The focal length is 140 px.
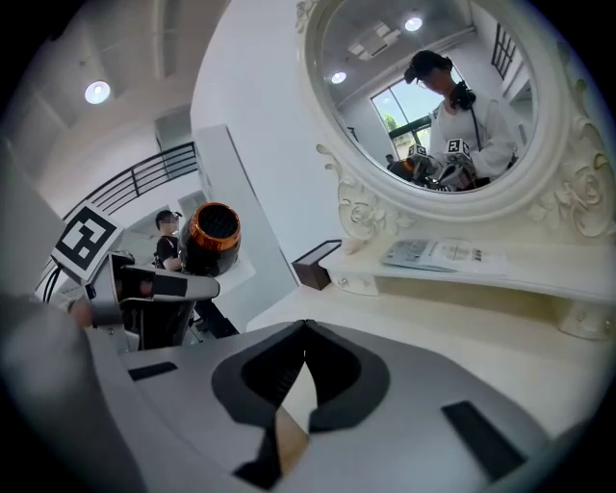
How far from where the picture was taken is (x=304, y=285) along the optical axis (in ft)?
1.727

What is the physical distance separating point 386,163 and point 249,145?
76.3 cm

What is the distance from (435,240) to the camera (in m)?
0.245

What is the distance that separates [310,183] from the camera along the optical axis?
502 mm

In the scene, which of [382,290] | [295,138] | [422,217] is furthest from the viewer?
[295,138]

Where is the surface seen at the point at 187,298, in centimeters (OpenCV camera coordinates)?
(-12.2, 4.9, 11.6)

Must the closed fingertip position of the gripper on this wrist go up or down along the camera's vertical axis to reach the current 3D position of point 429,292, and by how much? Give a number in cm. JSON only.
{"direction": "down", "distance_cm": 3.8}

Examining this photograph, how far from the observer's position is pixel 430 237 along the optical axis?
259mm

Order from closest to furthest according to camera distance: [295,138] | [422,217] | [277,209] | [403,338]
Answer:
1. [403,338]
2. [422,217]
3. [295,138]
4. [277,209]

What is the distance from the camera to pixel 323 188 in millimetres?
466

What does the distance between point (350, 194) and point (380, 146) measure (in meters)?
0.140

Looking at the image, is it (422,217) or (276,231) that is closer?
(422,217)

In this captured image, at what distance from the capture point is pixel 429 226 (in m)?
0.252

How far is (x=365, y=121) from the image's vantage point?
0.836ft

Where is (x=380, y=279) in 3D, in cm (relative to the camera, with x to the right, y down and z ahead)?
(16.9, 6.9, 31.7)

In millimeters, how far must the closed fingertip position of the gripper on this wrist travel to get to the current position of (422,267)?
226

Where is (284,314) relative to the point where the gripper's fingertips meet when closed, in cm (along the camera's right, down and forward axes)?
(-6.6, 14.0, 30.6)

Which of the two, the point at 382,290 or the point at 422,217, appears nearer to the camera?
the point at 422,217

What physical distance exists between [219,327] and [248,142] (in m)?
1.655

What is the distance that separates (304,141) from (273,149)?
0.218 m

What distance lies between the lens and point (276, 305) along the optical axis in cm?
47.2

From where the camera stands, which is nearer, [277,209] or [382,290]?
[382,290]

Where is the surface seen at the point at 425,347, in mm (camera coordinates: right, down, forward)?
(185, 153, 166)

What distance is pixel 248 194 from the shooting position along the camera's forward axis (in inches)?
35.89

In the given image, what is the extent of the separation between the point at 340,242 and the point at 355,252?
14.8 centimetres

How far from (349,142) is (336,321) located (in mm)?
427

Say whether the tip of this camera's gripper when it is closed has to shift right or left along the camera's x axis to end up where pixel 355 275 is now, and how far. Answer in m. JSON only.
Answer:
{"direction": "right", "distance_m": 0.120}
